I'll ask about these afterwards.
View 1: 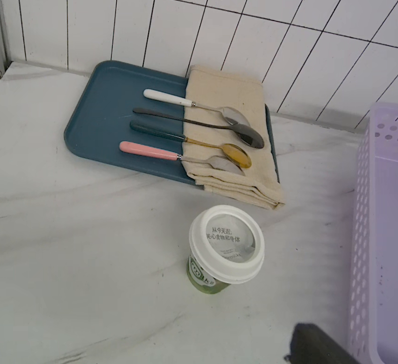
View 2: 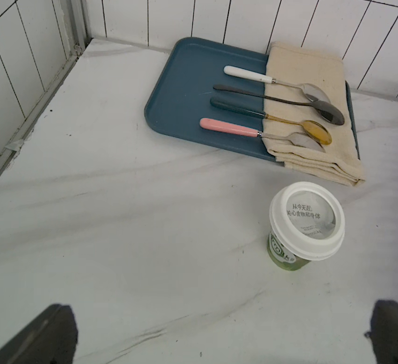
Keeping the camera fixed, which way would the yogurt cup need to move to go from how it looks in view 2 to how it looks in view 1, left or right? Left
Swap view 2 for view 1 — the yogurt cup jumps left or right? Left
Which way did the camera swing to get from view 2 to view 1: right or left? Right
